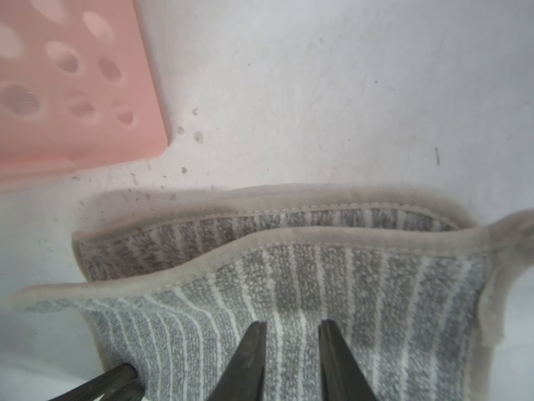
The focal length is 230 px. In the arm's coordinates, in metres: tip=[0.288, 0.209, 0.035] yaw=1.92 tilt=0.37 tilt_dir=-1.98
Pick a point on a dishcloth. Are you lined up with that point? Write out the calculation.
Dishcloth: pixel (363, 281)
Going straight down, the gripper lands at: (304, 311)
Offset right in the picture ≈ 0.025 m
Offset up in the picture ≈ 0.019 m
Picture right, in the arm's axes = (cos(yaw), sin(yaw)) = (cos(1.92), sin(1.92)) = (-0.342, 0.940)
Picture up, in the arm's axes = (-sin(yaw), cos(yaw)) = (-0.940, -0.342)
Move = offset right × picture right + offset up × picture up = 0.025 × (-0.342, 0.940) + 0.019 × (-0.940, -0.342) = (-0.026, 0.017) m
New position = tip + move = (0.288, 0.209) + (-0.026, 0.017) = (0.262, 0.226) m
Length of the move = √((-0.026)² + 0.017²) = 0.031 m
Lined up (within 0.02 m)? 0.031 ≥ 0.02, so no
